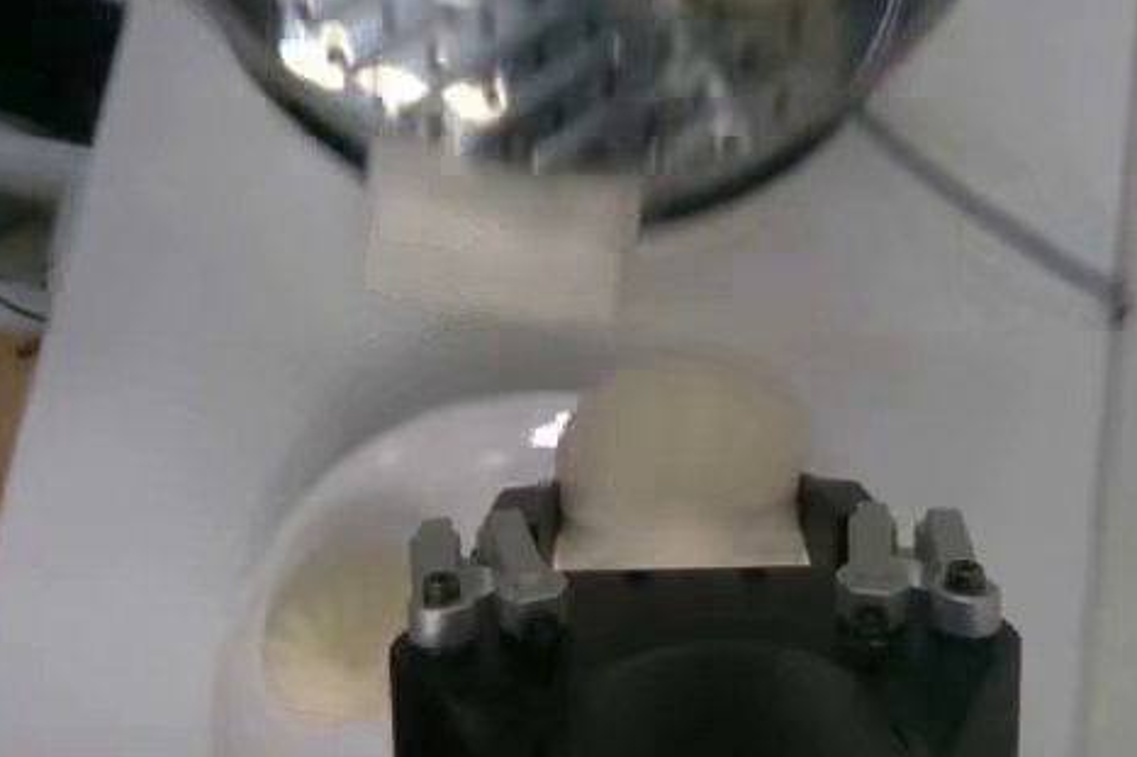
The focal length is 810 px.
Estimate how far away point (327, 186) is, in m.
0.441
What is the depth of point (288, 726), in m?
0.394
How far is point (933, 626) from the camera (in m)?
0.149
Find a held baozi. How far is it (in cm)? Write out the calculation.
Position in the image: (682, 449)
Endpoints: (558, 462), (802, 462)
Apparent size = 802 - 558 = 244 px
Actual size: about 7.0 cm
Distance from the camera = focal length * actual size / apparent size = 810 * 7.0 / 244 = 23.2 cm
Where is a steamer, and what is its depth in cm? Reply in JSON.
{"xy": [485, 13], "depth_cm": 30.9}
